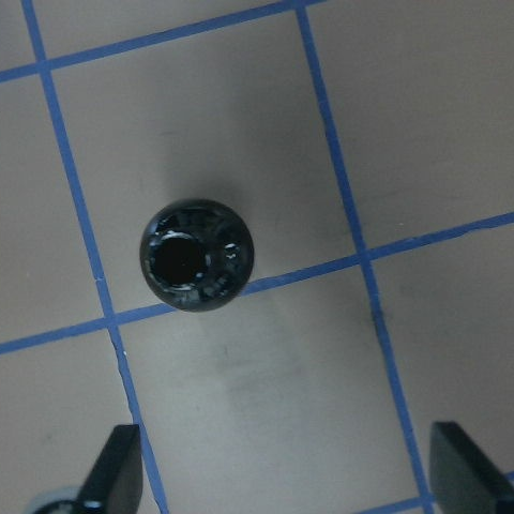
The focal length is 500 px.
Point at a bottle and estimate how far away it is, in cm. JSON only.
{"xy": [196, 243], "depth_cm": 33.5}
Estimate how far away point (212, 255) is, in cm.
34.0
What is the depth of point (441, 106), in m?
0.456
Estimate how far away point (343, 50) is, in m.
0.453
